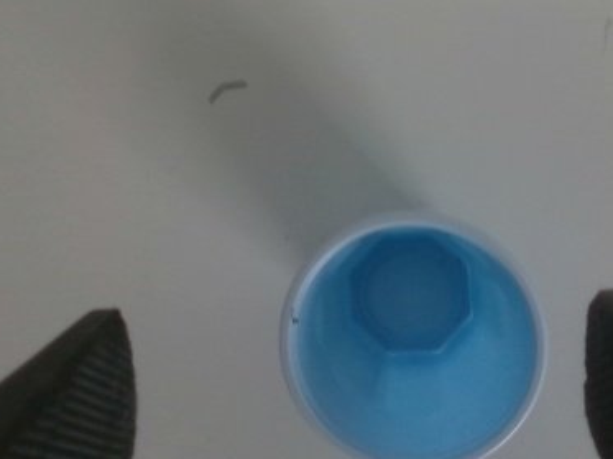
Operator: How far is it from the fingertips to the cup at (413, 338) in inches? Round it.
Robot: Approximately 6 in.
